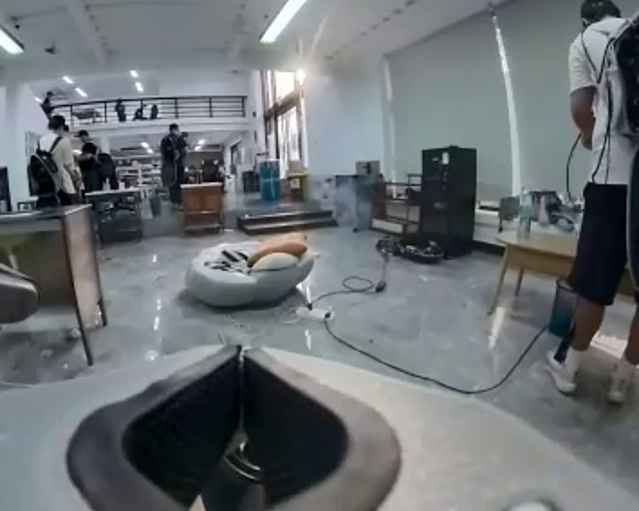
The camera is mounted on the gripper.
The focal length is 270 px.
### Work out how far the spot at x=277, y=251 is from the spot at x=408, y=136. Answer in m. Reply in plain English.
About 3.01 metres, straight-line.

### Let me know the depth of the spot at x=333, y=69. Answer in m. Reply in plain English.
It's about 4.39 metres away.

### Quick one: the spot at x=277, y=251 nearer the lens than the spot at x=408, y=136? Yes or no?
Yes

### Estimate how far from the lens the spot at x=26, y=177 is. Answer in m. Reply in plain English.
Approximately 2.44 metres.

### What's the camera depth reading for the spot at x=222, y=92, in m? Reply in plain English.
The spot at x=222, y=92 sits about 6.68 metres away.

